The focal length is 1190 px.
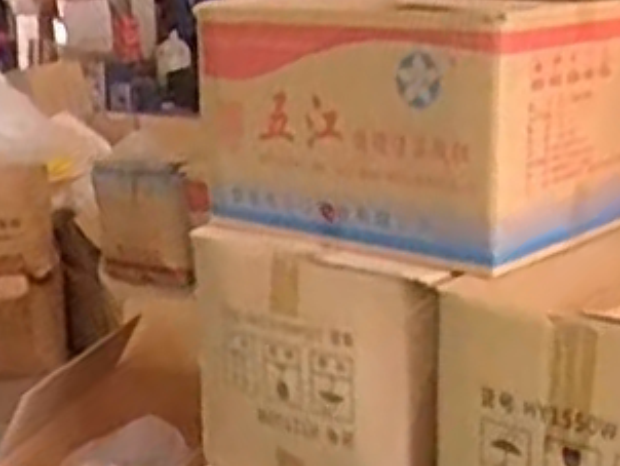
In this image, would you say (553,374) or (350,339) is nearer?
(553,374)

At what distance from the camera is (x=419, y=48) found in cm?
159.1

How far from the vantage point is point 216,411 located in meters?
1.961

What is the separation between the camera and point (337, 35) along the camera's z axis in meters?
1.655

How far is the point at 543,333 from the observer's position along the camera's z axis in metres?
1.530

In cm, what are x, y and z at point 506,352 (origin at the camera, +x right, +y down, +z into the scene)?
(25.9, 15.7, 156.5)

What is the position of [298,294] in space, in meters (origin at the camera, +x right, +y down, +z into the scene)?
(-0.017, 0.092, 1.779)

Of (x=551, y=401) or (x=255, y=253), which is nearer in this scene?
(x=551, y=401)

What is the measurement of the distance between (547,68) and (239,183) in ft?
1.690

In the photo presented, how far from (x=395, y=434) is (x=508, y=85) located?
20.69 inches

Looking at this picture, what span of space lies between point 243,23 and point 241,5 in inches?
1.10

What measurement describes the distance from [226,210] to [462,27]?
547mm

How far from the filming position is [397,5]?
62.20 inches

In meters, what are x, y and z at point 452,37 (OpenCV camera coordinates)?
(0.186, -0.253, 1.549)

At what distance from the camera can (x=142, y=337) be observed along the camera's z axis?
2931mm

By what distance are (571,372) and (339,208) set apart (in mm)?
435

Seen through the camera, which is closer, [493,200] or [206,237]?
[493,200]

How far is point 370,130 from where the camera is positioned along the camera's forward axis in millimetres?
1679

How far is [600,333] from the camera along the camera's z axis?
147.3cm

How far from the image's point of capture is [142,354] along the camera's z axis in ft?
9.449

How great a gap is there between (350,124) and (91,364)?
133.8 cm
